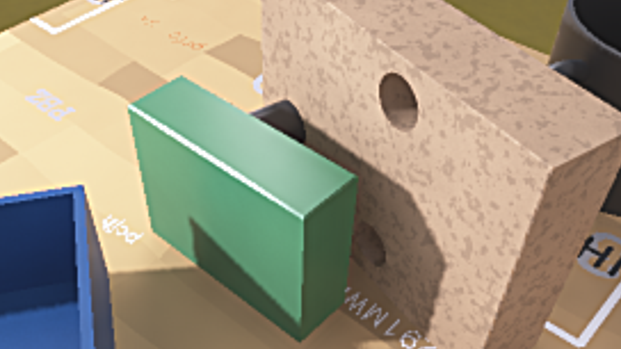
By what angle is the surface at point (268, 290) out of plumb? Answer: About 0 degrees.
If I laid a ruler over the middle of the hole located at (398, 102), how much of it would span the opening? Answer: About 2 cm.
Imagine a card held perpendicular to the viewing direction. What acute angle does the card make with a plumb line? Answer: About 42 degrees.
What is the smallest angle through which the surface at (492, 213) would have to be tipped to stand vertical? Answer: About 0 degrees.
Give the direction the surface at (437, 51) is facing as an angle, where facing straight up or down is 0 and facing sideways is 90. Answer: About 0 degrees.
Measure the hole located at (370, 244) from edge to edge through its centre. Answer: About 2 cm.
